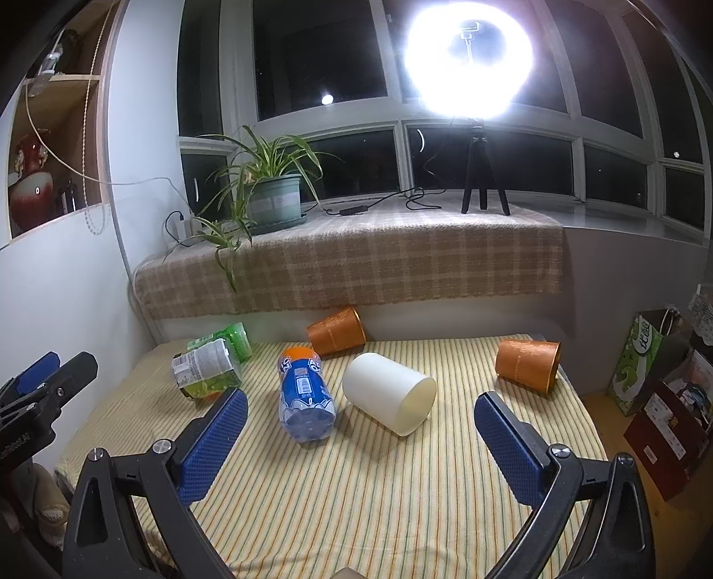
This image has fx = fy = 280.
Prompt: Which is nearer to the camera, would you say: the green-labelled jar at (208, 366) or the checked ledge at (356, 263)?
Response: the green-labelled jar

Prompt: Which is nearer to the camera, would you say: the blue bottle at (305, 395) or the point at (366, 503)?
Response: the point at (366, 503)

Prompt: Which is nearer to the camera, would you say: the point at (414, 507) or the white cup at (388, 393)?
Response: the point at (414, 507)

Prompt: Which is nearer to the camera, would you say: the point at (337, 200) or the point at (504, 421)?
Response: the point at (504, 421)

